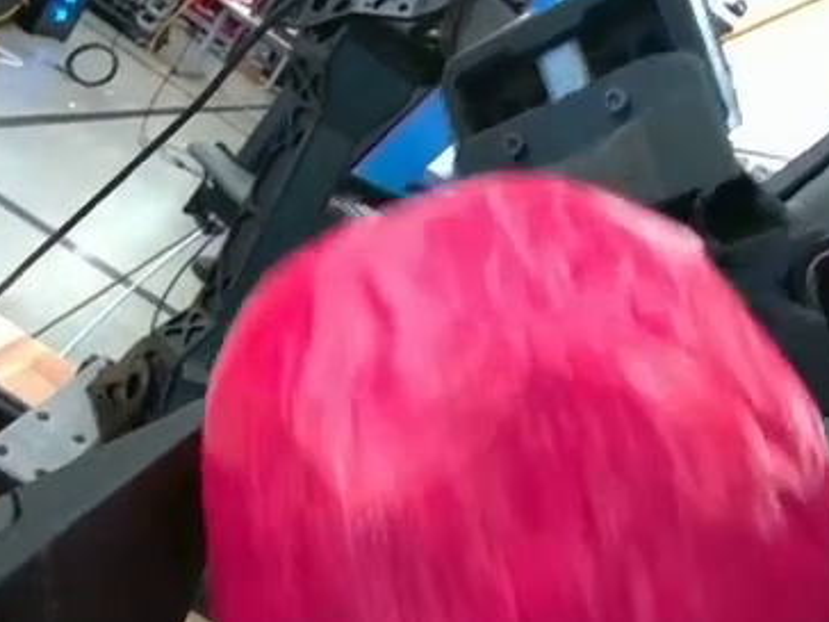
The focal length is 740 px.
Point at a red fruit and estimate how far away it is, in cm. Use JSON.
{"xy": [522, 484], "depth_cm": 7.2}
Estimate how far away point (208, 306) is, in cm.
47.1
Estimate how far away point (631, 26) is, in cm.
17.6
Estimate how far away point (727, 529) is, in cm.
7.1
